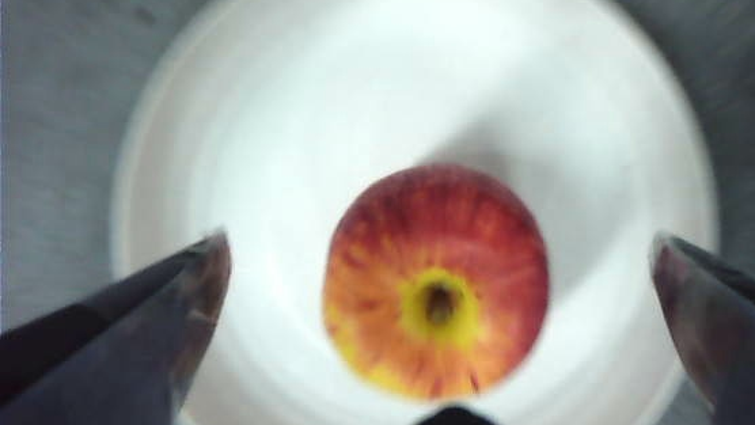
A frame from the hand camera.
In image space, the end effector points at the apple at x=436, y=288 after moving down.
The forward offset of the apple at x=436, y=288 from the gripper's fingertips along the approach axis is 25 mm.
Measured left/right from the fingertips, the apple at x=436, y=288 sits 2 mm to the left.
